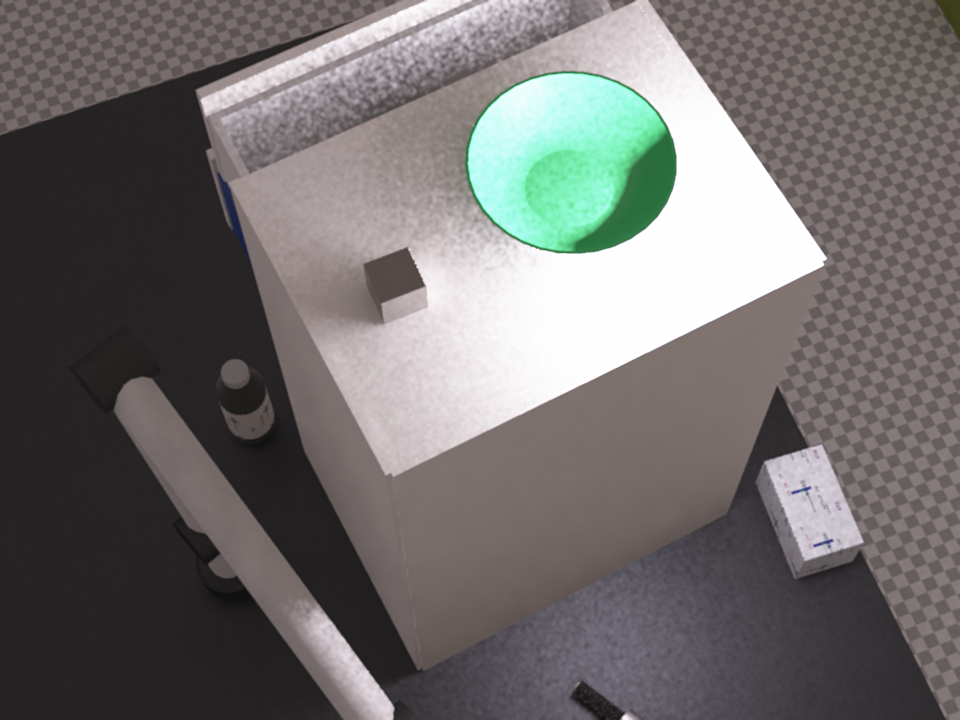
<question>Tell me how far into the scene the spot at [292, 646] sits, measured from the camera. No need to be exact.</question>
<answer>approximately 1.5 m</answer>
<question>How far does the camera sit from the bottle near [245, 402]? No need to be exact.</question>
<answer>approximately 1.9 m</answer>
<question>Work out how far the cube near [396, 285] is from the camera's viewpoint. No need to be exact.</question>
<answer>approximately 1.3 m</answer>
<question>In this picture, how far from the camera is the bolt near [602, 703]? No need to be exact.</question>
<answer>approximately 1.8 m</answer>
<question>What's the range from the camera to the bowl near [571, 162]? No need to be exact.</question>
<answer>approximately 1.4 m</answer>
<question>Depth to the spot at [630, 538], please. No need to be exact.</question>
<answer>approximately 1.8 m</answer>
